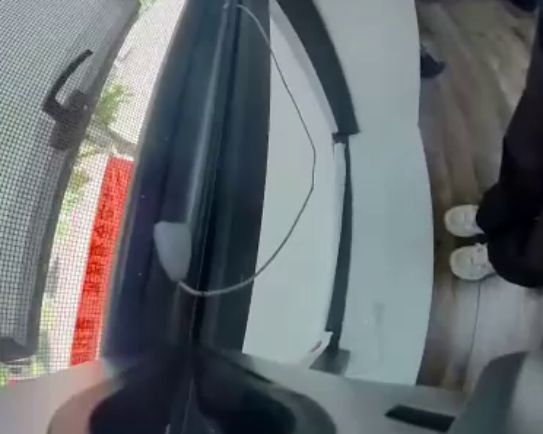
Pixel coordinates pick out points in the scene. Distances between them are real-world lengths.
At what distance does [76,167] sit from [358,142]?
38.96 inches

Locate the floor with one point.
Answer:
[472, 54]

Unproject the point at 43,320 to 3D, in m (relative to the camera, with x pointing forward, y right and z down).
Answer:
(0.199, -0.345, 0.166)

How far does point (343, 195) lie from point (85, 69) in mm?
896

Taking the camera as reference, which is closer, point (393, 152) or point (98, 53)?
point (98, 53)

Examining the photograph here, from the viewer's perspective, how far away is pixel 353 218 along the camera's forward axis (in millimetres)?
874

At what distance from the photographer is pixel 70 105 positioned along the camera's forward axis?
0.822ft

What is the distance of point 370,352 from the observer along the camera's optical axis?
28.50 inches

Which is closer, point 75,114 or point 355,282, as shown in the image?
point 75,114

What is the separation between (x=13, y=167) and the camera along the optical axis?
178 millimetres

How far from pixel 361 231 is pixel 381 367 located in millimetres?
491

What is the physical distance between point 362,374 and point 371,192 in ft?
2.17

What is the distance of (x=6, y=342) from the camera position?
14.0 cm

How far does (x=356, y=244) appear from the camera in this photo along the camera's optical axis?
84.6cm

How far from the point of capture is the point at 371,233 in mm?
848

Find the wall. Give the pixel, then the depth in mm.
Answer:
[375, 110], 910 mm

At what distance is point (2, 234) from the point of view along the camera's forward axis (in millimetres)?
161

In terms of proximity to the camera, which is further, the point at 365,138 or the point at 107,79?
the point at 365,138

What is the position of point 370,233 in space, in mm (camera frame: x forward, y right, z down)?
(848, 369, 55)
